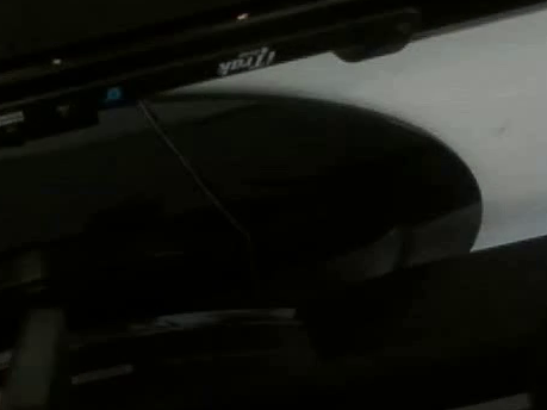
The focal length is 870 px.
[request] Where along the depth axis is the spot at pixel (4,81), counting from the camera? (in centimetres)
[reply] around 25.5cm
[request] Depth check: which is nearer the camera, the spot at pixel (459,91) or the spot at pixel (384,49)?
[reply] the spot at pixel (384,49)
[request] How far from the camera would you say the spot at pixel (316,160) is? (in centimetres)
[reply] around 41.2cm
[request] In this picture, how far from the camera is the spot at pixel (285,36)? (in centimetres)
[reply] around 27.3cm
